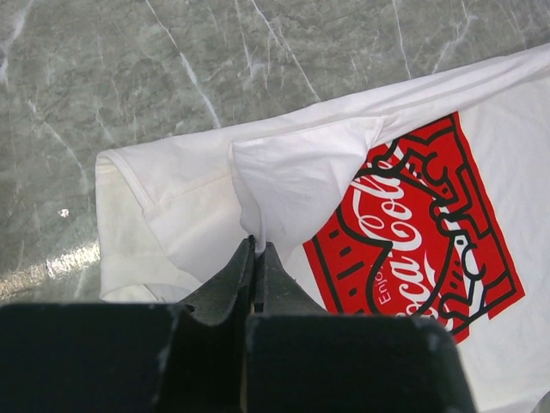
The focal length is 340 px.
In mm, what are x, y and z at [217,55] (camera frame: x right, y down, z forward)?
(-54, -147, 321)

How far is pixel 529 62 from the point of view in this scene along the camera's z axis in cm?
45.6

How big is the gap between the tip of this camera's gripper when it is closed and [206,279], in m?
0.158

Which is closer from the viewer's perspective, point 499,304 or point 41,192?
point 41,192

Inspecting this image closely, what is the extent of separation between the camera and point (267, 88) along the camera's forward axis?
0.334 m

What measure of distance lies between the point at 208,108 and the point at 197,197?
0.279 ft

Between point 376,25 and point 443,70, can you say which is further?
point 443,70

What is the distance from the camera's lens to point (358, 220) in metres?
0.348

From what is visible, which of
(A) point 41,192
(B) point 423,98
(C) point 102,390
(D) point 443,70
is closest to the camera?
(C) point 102,390

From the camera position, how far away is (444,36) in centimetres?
42.6

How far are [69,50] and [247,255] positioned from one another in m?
0.270

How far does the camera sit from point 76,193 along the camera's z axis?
267 millimetres

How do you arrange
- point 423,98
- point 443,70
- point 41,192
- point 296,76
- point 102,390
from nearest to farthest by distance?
point 102,390
point 41,192
point 296,76
point 423,98
point 443,70

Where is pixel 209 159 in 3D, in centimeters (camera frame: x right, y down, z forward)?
(-5.8, -4.4, 30.0)

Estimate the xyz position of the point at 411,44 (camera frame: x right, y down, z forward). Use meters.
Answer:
(0.167, -0.200, 0.405)

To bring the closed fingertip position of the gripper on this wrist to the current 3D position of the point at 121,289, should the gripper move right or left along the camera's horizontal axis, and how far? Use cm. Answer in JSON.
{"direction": "left", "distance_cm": 11.6}

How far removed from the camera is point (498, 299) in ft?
1.311

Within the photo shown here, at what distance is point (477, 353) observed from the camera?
1.240ft

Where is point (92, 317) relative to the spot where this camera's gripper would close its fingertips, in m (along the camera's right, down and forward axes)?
(-0.012, -0.007, -0.116)

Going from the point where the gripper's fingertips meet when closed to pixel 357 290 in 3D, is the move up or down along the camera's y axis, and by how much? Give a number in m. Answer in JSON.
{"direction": "down", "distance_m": 0.064}

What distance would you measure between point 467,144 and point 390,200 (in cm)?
14.2

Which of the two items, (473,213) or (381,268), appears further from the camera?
(473,213)

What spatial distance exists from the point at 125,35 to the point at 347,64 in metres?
0.225

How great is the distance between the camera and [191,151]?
0.297 meters

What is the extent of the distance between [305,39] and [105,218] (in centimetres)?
26.8

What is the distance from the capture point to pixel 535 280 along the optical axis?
42.3 cm

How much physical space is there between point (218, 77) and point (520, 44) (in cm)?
44.6
